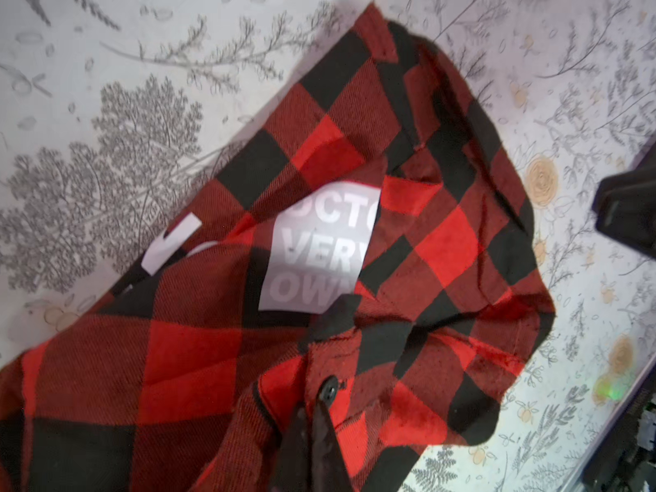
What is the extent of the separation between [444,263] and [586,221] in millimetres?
164

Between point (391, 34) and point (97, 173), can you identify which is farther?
point (391, 34)

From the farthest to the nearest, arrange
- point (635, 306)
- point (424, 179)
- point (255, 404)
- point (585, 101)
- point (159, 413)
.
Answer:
1. point (635, 306)
2. point (585, 101)
3. point (424, 179)
4. point (159, 413)
5. point (255, 404)

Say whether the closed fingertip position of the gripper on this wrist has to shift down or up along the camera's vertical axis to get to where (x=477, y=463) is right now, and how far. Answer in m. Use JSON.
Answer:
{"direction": "down", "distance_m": 0.113}

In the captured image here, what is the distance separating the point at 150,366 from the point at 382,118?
172 mm

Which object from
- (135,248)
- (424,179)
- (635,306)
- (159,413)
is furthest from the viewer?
(635,306)

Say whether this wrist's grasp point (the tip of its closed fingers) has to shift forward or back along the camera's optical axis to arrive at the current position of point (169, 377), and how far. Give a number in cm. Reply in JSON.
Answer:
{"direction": "forward", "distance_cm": 2.6}

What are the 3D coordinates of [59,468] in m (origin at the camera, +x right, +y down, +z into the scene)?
(-0.108, 0.083, 0.101)

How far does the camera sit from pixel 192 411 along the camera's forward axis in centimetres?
12.0

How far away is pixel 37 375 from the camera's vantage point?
10.3 cm

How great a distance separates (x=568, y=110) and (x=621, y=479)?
0.33m

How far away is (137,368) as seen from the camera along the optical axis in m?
0.11

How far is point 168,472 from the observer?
113mm

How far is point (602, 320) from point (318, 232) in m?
0.30

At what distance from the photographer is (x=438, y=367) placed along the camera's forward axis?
0.19 meters

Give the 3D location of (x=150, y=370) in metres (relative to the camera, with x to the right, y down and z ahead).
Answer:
(-0.079, 0.052, 0.115)

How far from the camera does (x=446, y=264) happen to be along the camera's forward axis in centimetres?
19.7

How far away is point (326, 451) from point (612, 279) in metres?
0.34

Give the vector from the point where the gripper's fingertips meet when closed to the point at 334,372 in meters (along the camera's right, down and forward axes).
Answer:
(0.009, -0.007, 0.017)

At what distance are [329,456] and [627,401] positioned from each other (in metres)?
0.39

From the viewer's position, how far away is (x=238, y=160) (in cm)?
14.5

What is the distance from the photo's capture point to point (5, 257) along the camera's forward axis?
11.7cm

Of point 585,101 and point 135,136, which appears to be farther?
point 585,101

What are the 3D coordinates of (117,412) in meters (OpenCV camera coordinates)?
(-0.089, 0.066, 0.109)

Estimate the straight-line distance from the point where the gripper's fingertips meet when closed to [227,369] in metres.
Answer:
0.06

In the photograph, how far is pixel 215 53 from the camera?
146 mm

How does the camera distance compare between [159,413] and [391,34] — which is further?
[391,34]
